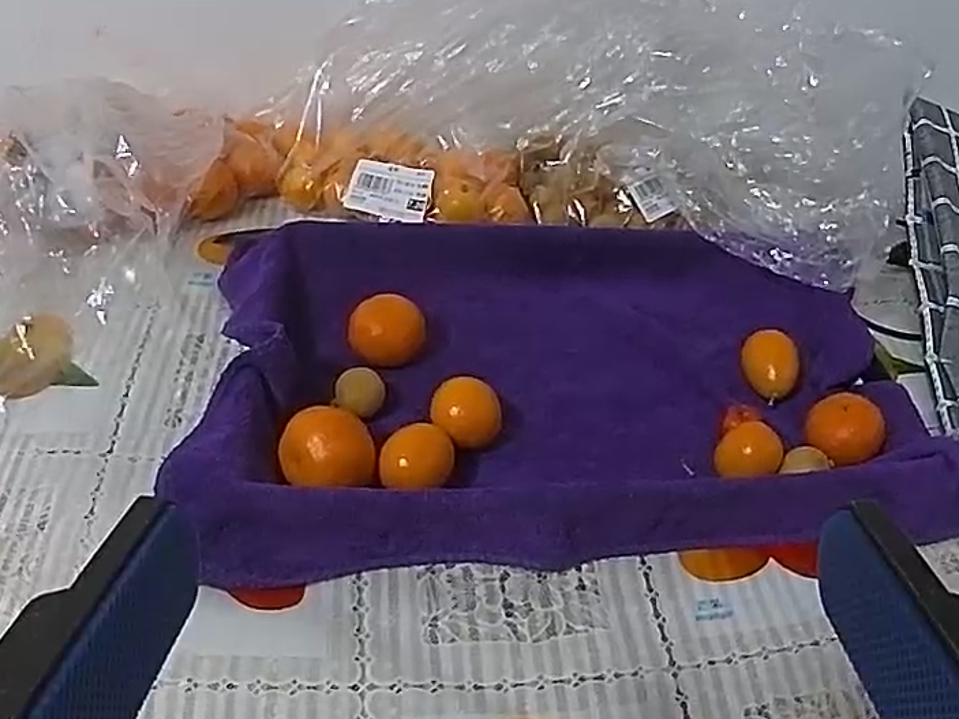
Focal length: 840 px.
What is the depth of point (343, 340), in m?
0.45
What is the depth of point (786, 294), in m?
0.49
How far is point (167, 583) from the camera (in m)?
0.10
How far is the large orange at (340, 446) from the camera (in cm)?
36.4
